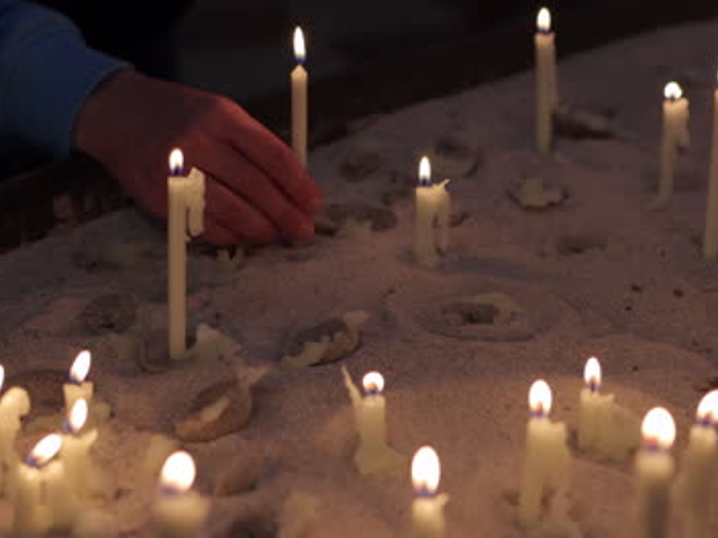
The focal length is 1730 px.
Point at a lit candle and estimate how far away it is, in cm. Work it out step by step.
Location: (178, 239)
Endpoints: (174, 359), (180, 149)
Span in pixels = √((180 − 174)² + (359 − 149)²) = 210 px
True span ≈ 13.6 cm
Distance from the camera = focal length × true span / span in pixels = 1730 × 13.6 / 210 = 112.0 cm
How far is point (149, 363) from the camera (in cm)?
113.4
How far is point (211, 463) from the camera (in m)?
1.049
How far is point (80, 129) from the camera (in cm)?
131.2
